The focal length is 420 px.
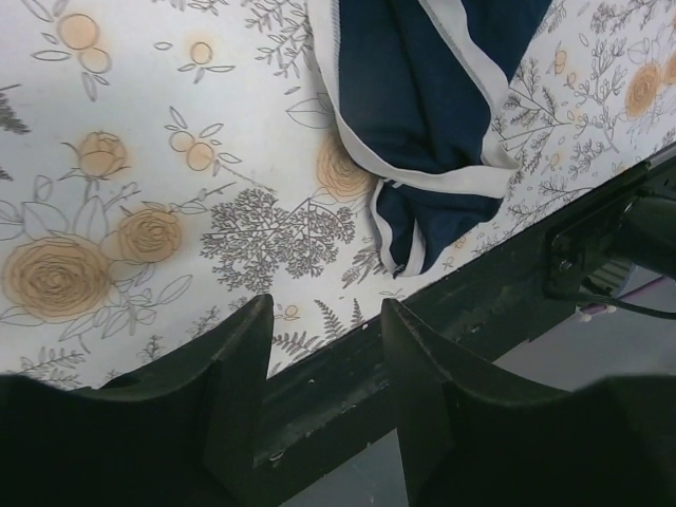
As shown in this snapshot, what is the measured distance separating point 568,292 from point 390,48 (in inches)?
11.46

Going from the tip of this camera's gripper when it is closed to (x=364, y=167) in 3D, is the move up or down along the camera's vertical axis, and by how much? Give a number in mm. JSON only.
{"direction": "up", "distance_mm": 62}

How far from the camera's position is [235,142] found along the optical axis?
0.615 ft

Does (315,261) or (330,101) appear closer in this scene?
(330,101)

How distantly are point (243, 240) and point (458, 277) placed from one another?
0.167m

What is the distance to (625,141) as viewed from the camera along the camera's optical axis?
1.082ft

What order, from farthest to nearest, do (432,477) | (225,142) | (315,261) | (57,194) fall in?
(315,261) → (225,142) → (57,194) → (432,477)

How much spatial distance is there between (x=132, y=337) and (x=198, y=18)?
0.481ft

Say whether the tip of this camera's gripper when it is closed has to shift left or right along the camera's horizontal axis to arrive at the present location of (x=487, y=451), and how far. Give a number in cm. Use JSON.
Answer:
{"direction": "right", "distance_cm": 2.2}

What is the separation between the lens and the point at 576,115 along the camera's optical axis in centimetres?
29.0

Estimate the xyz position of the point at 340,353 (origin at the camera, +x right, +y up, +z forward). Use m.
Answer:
(0.007, -0.064, 0.276)

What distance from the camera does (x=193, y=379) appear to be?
0.075 m

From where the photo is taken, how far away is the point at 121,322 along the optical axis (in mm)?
197

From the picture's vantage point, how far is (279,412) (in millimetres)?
271

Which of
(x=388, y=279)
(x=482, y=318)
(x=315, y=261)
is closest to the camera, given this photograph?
(x=315, y=261)

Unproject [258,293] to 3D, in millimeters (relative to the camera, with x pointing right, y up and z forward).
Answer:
(-39, -19, 226)

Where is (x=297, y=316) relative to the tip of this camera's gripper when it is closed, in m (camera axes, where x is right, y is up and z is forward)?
(-0.018, -0.017, 0.096)

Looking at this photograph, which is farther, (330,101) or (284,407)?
(284,407)

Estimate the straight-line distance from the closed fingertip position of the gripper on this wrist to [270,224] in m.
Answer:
0.078

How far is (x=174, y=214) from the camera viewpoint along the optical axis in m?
0.188

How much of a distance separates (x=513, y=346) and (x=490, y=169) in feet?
0.727

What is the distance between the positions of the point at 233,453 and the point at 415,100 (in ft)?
0.553

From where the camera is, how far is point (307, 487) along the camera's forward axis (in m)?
0.320

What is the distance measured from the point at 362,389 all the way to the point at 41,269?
21.5 cm

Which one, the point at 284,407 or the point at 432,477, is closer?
the point at 432,477

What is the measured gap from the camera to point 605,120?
308mm

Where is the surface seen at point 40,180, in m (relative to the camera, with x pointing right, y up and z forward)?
(-0.112, 0.030, 0.159)
